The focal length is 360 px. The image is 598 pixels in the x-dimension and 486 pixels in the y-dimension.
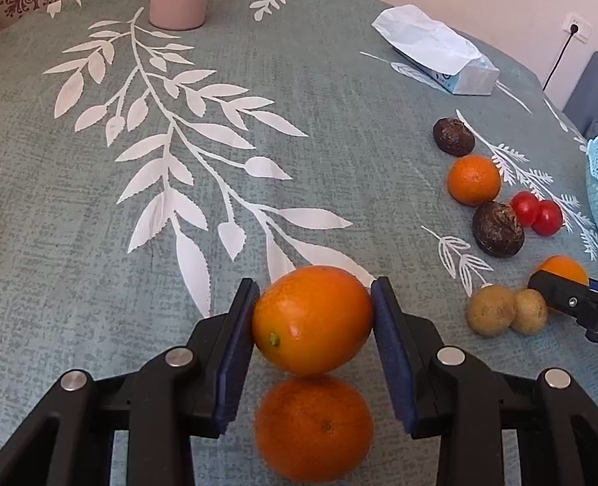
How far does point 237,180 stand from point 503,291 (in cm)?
16.0

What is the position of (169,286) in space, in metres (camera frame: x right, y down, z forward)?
(-0.057, 0.020, 0.153)

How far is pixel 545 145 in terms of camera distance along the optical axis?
36.6 centimetres

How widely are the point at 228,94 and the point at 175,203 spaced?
0.117 m

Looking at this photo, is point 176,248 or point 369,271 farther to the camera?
point 369,271

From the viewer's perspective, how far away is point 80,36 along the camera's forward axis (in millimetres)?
251

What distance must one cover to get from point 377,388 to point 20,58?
0.348 meters

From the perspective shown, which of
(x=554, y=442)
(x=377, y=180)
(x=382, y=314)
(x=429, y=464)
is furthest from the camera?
(x=377, y=180)

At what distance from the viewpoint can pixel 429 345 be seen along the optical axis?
8.4 centimetres

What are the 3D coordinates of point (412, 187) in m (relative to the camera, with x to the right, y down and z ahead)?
(0.079, -0.037, 0.242)

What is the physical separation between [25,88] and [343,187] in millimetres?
242

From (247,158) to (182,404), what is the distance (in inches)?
6.78

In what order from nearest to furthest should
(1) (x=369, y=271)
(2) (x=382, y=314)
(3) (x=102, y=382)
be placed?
(3) (x=102, y=382) < (2) (x=382, y=314) < (1) (x=369, y=271)

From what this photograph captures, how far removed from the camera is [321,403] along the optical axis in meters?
0.105

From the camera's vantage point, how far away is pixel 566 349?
178 mm

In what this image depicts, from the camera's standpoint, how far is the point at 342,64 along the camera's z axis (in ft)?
1.091

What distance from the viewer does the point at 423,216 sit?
22.6cm

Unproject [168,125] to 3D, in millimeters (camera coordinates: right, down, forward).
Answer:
(-86, -75, 218)

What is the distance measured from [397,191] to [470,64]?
0.764 feet

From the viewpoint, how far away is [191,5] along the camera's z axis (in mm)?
306

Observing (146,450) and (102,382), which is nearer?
(146,450)

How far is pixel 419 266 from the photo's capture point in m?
0.195

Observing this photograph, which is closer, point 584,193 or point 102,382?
point 102,382
